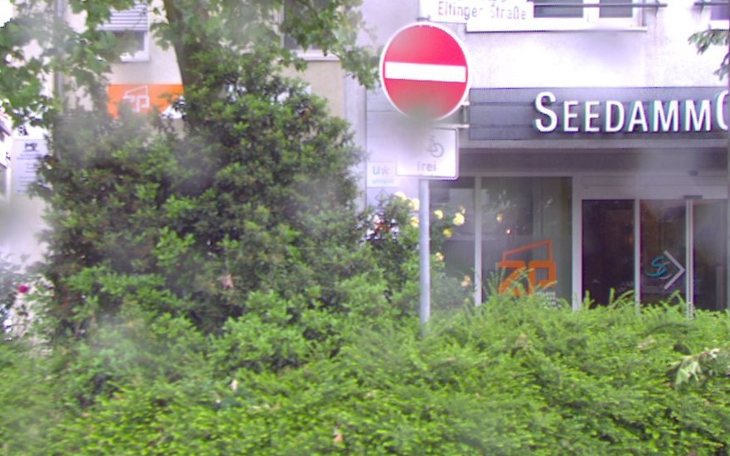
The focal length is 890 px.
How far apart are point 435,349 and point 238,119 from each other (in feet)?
6.87

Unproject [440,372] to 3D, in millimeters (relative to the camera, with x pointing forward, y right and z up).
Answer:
(5046, 404, -779)

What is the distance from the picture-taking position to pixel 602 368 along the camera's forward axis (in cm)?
541

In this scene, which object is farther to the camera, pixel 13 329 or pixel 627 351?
pixel 13 329

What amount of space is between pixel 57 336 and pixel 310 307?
1.99 meters

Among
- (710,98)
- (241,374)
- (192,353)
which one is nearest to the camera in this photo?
(241,374)

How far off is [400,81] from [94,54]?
2012 millimetres

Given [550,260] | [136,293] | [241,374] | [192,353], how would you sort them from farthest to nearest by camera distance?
[550,260] → [136,293] → [192,353] → [241,374]

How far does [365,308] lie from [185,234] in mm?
1946

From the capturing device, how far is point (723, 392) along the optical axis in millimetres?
5432

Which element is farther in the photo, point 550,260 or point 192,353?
point 550,260

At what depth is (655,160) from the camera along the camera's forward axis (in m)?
14.0

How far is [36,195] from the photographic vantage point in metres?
6.43

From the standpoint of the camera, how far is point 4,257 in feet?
25.1

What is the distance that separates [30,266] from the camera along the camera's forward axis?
642cm

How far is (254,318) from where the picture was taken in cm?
527

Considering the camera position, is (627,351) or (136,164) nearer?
(627,351)

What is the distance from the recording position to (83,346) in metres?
5.59

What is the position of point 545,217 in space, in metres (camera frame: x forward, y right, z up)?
(14.36, 2.71, 0.14)

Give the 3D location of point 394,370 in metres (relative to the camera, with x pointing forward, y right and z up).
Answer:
(5.03, 0.15, -0.77)

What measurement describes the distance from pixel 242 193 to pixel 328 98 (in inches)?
35.8

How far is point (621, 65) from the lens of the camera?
11603mm

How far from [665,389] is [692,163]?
31.0 feet
